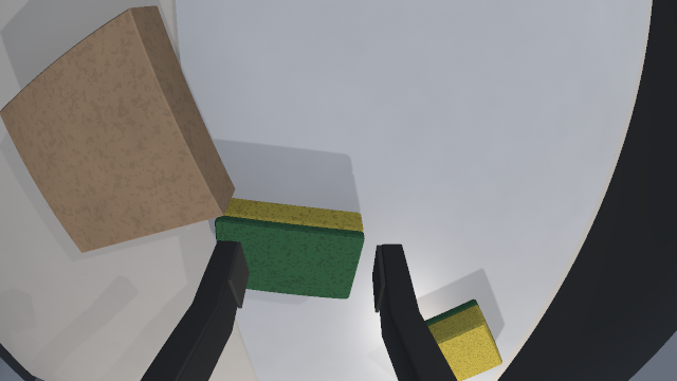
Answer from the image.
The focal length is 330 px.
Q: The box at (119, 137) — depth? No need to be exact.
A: 15 centimetres.
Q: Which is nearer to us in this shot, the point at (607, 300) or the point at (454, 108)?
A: The point at (454, 108).
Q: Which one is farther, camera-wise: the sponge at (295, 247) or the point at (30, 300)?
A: The point at (30, 300).
